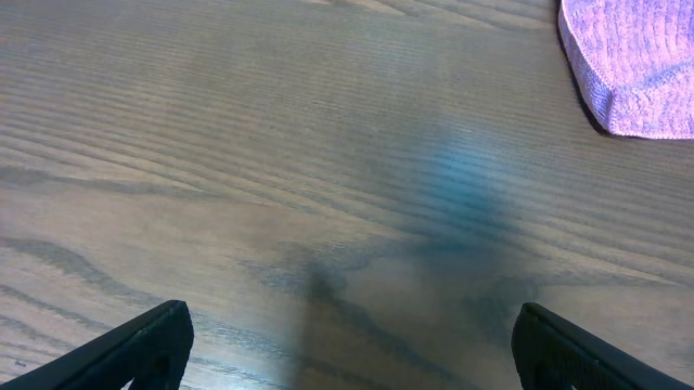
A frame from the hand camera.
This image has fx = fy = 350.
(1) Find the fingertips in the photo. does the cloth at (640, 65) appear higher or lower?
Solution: In the photo, the cloth at (640, 65) appears higher than the fingertips.
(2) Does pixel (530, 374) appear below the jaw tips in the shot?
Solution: Yes.
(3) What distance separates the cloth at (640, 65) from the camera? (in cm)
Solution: It's roughly 23.7 cm from the lens.
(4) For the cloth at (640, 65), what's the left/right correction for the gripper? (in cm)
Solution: Should be 19.8 cm right.
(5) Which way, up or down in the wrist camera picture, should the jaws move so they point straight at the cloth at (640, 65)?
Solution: Looks like up.
